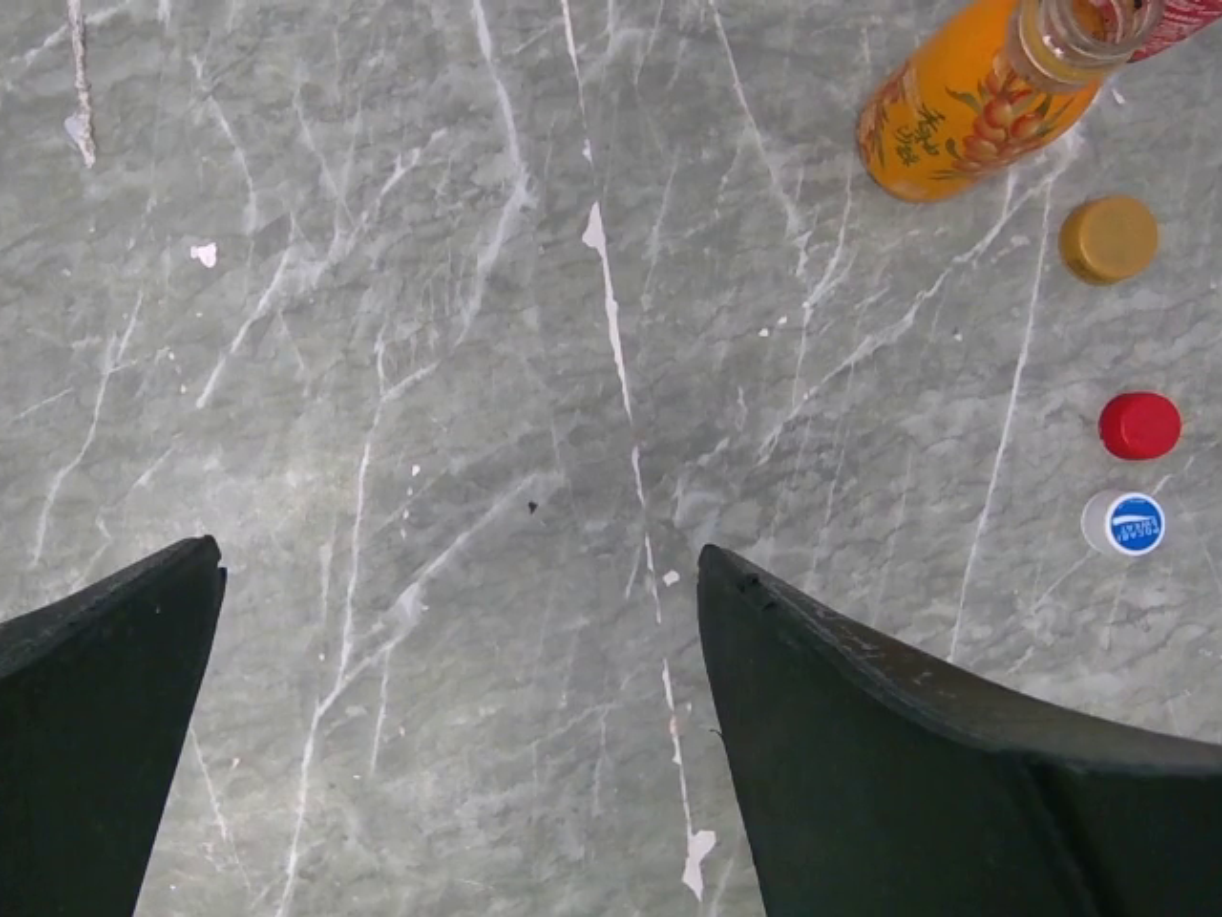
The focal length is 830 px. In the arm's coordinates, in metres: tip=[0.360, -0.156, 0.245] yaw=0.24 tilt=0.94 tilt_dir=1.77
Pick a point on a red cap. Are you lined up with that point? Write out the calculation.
Red cap: pixel (1142, 425)
Spot straight below the gripper: (445, 526)
Error right in the picture: about 0.323 m
Error up in the picture: about 0.052 m
Picture right, in the arm's axes = (cos(yaw), sin(yaw)) = (cos(0.24), sin(0.24)) = (0.971, 0.238)
Picture up, in the arm's axes = (-sin(yaw), cos(yaw)) = (-0.238, 0.971)
Move = error right * picture right + error up * picture up = 0.323 * (0.971, 0.238) + 0.052 * (-0.238, 0.971) = (0.301, 0.127) m
Target = tip + move = (0.360, -0.156) + (0.301, 0.127) = (0.661, -0.029) m
Length of the move = sqrt(0.301^2 + 0.127^2) = 0.327 m
Lined up (within 0.02 m)? 0.327 >= 0.02, so no
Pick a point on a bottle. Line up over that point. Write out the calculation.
Bottle: pixel (995, 85)
Spot straight below the gripper: (445, 526)
Error right in the picture: about 0.199 m
Error up in the picture: about 0.168 m
Picture right, in the arm's axes = (cos(yaw), sin(yaw)) = (cos(0.24), sin(0.24)) = (0.971, 0.238)
Picture up, in the arm's axes = (-sin(yaw), cos(yaw)) = (-0.238, 0.971)
Move = error right * picture right + error up * picture up = 0.199 * (0.971, 0.238) + 0.168 * (-0.238, 0.971) = (0.153, 0.210) m
Target = tip + move = (0.360, -0.156) + (0.153, 0.210) = (0.513, 0.054) m
Length of the move = sqrt(0.153^2 + 0.210^2) = 0.260 m
Already lined up (within 0.02 m)? 0.260 >= 0.02, so no
